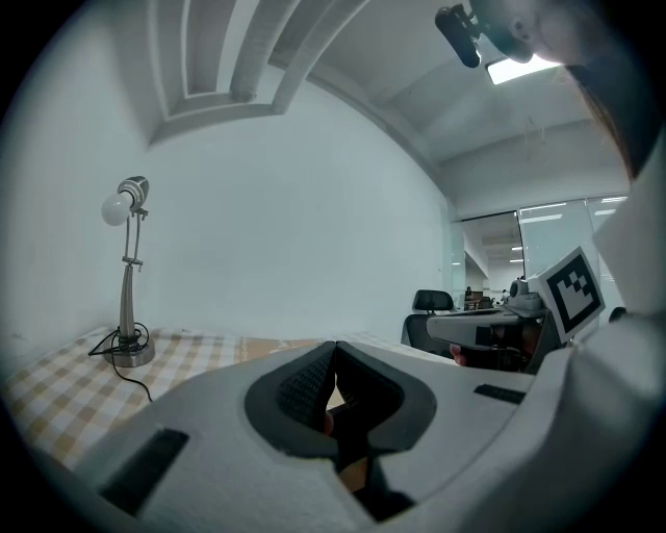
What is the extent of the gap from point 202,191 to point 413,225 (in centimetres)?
142.6

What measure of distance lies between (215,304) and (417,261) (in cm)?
138.1

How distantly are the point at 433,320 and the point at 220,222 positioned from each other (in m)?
0.681

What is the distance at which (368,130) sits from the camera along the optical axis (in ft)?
3.382

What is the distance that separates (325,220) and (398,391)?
762 millimetres

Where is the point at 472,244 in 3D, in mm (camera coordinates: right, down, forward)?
(3440, -523, 3077)

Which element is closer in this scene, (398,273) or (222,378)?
(222,378)

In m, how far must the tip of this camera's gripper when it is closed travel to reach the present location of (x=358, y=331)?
0.807

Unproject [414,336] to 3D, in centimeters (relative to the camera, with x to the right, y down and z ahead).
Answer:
(61.6, 53.5, 104.0)

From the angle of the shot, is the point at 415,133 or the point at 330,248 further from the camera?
the point at 415,133

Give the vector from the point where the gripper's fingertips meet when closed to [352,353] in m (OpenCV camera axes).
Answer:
(0.004, -0.002, -0.026)

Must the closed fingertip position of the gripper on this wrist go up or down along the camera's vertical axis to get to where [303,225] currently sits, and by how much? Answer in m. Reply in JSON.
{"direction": "up", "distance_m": 0.236}

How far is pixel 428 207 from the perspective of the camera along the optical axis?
146.6 centimetres

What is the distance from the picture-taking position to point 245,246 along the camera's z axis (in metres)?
0.557

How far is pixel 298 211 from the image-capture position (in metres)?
0.683

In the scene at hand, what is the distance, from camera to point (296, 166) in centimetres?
68.6

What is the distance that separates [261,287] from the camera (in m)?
0.583

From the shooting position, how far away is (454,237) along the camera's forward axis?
1834mm

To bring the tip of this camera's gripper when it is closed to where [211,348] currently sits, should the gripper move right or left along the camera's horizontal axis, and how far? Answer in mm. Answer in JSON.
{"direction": "left", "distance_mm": 397}

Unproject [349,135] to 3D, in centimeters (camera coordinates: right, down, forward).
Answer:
(11.6, -89.7, 90.2)

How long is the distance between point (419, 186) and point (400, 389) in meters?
1.833

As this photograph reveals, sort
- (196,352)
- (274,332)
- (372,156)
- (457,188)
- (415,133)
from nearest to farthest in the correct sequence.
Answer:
(196,352)
(274,332)
(372,156)
(415,133)
(457,188)

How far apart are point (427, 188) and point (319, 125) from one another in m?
1.359

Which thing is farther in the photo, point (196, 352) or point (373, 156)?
point (373, 156)

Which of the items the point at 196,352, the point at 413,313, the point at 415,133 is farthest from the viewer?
the point at 415,133

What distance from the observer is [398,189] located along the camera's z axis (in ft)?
3.773

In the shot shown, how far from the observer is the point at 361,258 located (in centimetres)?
87.7
